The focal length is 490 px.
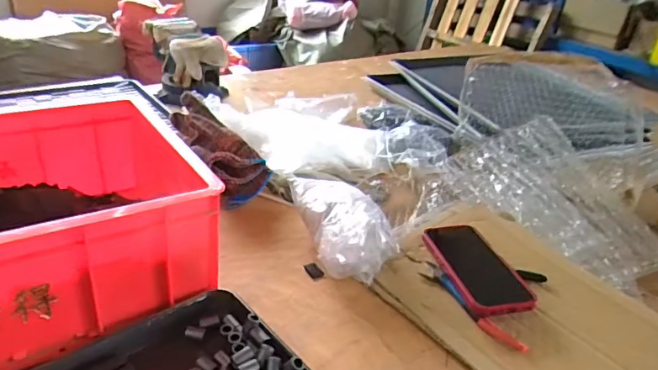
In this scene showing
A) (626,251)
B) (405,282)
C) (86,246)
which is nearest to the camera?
(86,246)

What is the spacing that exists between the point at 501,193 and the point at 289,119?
1.438ft

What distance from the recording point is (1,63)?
6.686 feet

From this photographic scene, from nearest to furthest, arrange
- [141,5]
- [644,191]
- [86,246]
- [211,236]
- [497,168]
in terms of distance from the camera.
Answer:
[86,246] → [211,236] → [497,168] → [644,191] → [141,5]

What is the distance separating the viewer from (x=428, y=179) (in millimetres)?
852

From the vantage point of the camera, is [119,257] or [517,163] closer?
[119,257]

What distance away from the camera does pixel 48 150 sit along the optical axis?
25.12 inches

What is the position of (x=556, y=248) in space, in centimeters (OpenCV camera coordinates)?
(32.6, 9.1, 69.6)

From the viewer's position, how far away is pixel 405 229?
0.751 metres

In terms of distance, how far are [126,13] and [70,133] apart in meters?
1.868

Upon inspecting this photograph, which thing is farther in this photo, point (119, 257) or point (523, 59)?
point (523, 59)

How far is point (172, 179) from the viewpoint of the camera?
715mm

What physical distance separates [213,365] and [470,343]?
268mm

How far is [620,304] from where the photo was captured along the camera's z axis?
59.6 cm

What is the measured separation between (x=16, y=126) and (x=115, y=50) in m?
1.845

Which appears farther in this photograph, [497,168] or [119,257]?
[497,168]

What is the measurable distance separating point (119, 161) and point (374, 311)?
1.370ft

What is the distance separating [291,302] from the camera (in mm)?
563

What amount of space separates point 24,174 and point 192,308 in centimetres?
30.6

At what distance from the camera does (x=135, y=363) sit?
0.455 metres

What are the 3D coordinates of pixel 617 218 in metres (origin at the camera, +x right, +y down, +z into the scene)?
(0.427, 0.049, 0.720)

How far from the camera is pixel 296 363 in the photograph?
45.2 cm

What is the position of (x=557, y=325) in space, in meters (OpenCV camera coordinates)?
(0.260, 0.159, 0.552)
